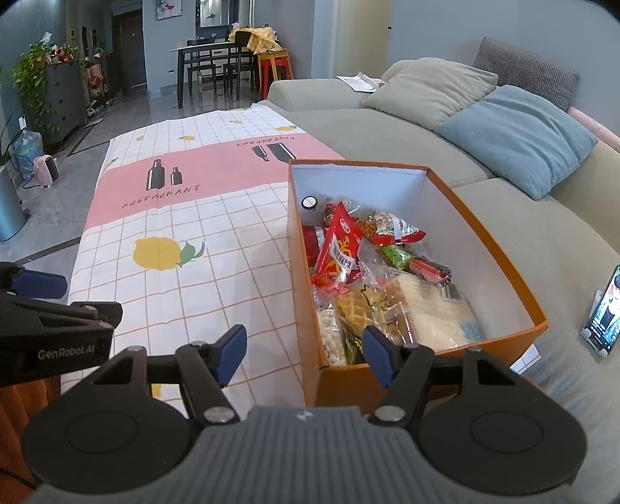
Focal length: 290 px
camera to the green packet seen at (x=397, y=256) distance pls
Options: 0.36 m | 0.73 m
0.36 m
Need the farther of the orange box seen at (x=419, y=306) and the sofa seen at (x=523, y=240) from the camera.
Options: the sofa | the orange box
the sofa
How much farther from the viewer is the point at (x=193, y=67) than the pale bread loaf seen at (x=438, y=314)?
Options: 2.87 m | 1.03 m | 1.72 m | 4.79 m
2.87 m
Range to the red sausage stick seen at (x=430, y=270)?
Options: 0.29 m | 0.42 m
0.29 m
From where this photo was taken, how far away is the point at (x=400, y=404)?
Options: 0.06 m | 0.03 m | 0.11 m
0.06 m
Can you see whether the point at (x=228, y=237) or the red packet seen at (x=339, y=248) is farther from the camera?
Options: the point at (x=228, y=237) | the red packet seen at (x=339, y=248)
the point at (x=228, y=237)
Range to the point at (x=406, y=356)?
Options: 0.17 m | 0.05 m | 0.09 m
0.09 m
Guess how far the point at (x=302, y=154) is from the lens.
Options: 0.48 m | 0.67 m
0.67 m
